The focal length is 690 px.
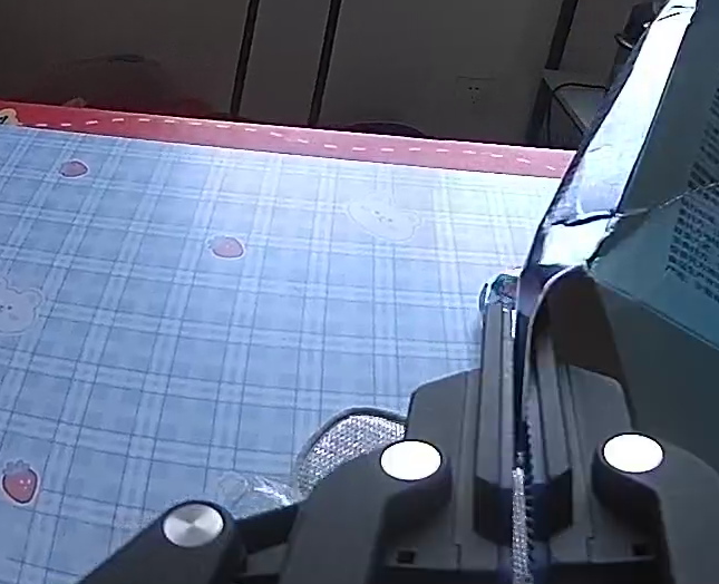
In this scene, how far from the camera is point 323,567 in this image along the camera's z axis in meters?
0.067

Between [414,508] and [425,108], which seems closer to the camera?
[414,508]

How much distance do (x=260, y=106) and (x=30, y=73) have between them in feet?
1.788

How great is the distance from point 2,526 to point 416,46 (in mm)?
1335

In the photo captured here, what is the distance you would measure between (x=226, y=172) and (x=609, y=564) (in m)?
0.579

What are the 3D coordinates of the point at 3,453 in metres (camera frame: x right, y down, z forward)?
(-0.229, 0.111, 0.390)

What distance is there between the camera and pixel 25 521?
1.183 feet

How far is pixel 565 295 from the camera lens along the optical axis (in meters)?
0.108

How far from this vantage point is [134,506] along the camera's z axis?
1.249 ft

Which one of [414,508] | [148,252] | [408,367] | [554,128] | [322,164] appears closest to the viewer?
[414,508]

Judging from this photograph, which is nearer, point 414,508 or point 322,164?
point 414,508

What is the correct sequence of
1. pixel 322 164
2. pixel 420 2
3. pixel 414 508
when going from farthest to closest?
pixel 420 2 → pixel 322 164 → pixel 414 508

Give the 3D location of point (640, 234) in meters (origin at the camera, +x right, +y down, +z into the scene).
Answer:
(0.053, -0.010, 0.124)

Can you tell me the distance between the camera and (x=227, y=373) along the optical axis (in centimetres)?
45.7

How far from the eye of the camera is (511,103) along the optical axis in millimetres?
1592

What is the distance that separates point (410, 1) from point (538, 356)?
1.415 meters

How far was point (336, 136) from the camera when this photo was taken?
66.8 cm

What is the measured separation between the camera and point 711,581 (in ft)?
0.185

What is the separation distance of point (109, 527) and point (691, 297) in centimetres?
35.5

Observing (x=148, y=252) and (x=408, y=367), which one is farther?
(x=148, y=252)

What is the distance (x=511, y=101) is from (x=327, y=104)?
447 mm

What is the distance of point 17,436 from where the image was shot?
40.0cm

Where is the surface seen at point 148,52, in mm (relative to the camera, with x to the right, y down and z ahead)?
(-471, -485, 1372)
